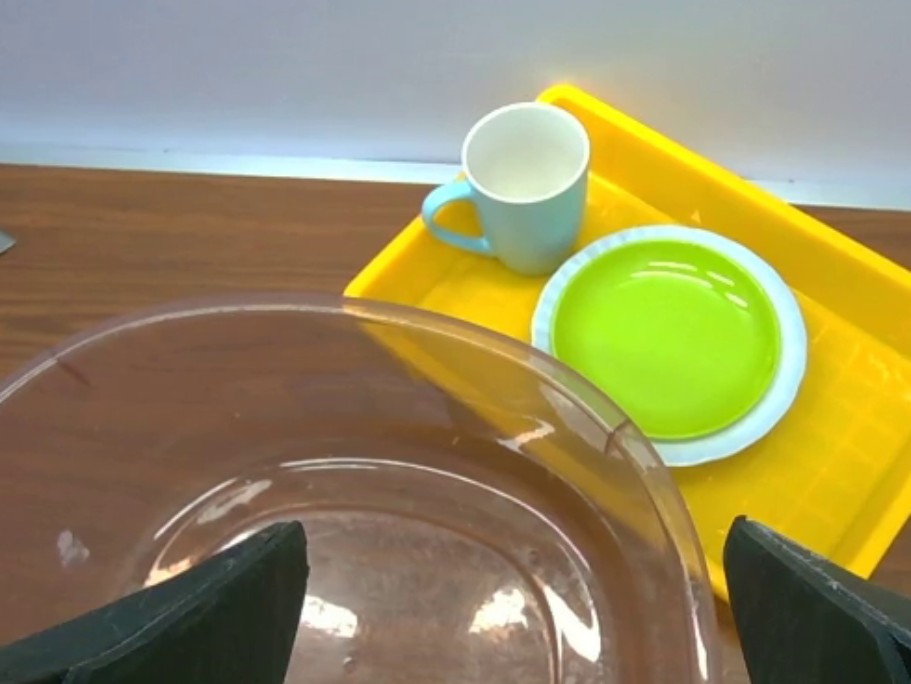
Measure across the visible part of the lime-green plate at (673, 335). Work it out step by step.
Actual size ≈ 15.0 cm
Opposite edges: (589, 258), (753, 402)
Size in pixels = √((753 - 589)² + (402 - 258)²) = 218 px
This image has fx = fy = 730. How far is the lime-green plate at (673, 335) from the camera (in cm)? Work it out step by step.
Distance from the camera = focal length × actual size / size in pixels = 730 × 15.0 / 218 = 50.2 cm
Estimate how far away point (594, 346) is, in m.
0.50
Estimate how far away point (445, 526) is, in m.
0.50
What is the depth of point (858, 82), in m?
0.51
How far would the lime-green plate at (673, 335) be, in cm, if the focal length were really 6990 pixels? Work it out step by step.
Distance from the camera = focal length × actual size / size in pixels = 6990 × 15.0 / 218 = 481.0 cm
